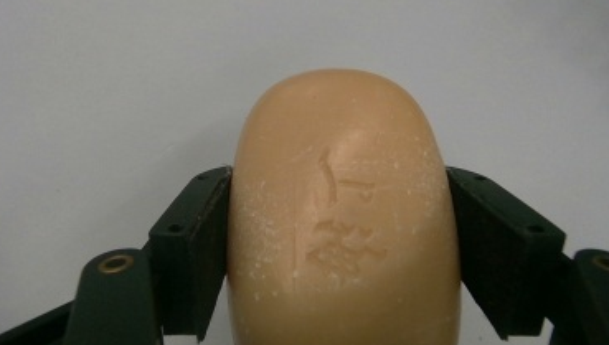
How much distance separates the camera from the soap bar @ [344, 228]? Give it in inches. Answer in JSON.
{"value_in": 2.9}

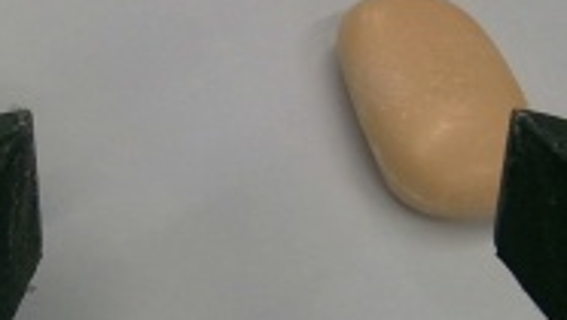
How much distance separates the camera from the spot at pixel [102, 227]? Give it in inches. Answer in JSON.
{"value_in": 7.8}

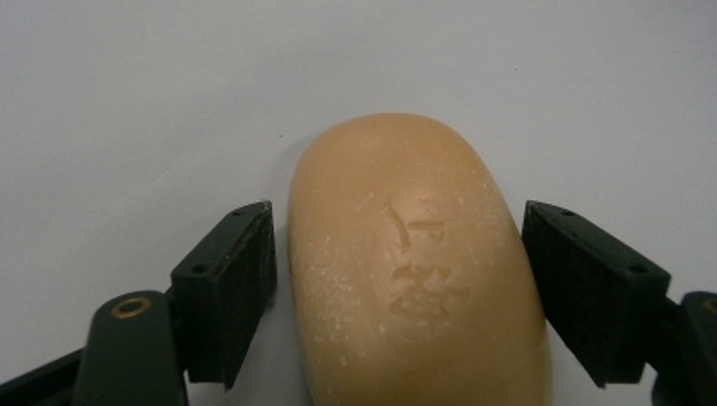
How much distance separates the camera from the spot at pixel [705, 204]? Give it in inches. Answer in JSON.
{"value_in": 4.7}

